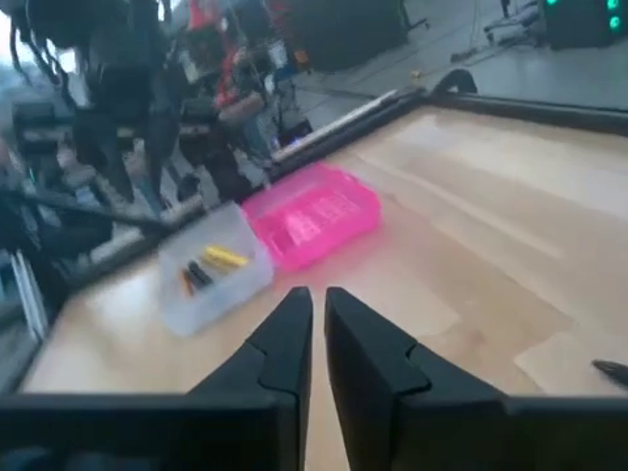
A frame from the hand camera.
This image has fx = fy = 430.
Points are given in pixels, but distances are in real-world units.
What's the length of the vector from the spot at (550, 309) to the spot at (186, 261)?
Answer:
around 44.6 centimetres
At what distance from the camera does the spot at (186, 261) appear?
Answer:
around 57.6 centimetres
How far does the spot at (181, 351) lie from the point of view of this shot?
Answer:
around 40.3 centimetres
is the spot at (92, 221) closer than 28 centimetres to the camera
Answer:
no
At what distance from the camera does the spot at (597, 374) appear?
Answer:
around 22.4 centimetres
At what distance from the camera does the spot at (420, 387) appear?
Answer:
around 5.8 centimetres
